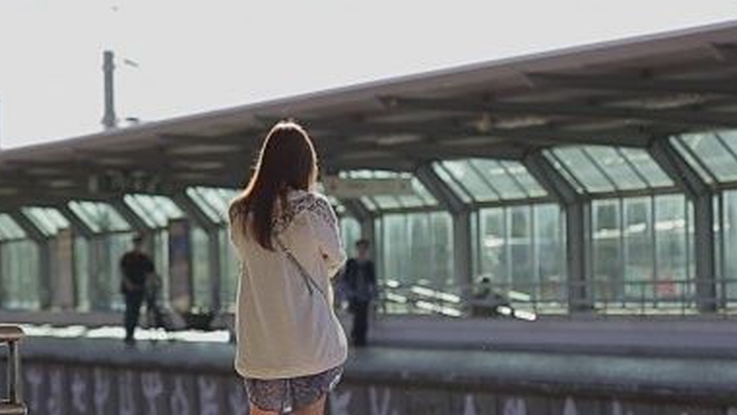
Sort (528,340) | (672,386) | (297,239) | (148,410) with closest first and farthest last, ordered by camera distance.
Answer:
(297,239) < (672,386) < (148,410) < (528,340)

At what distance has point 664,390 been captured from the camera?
16.5 m

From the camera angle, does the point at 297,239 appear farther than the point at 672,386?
No

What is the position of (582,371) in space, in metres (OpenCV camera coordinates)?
(2.04, 1.56, 21.62)

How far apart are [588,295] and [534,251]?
5.43 ft

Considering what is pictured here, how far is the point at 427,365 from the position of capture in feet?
77.9

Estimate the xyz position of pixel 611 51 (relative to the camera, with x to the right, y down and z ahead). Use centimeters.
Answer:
(240, -154, 2241)

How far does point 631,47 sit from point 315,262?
14139 mm

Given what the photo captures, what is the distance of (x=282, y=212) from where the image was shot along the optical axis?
8.29 m

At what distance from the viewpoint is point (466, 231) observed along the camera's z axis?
3890 centimetres

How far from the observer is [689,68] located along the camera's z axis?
24497 mm

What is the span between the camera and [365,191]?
33506 millimetres

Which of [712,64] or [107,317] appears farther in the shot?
[107,317]

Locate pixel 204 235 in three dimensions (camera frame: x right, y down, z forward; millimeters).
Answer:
(-3360, 577, 46536)

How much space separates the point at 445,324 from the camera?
108 feet

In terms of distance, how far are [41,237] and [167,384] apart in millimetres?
29417

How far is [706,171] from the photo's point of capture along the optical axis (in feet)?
109

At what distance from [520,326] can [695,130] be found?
3.73 m

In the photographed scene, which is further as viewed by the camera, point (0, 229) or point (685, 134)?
point (0, 229)

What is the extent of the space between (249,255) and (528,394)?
10184mm

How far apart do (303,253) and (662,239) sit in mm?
27128

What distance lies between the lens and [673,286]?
34694mm

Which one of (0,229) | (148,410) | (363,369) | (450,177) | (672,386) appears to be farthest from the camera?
(0,229)
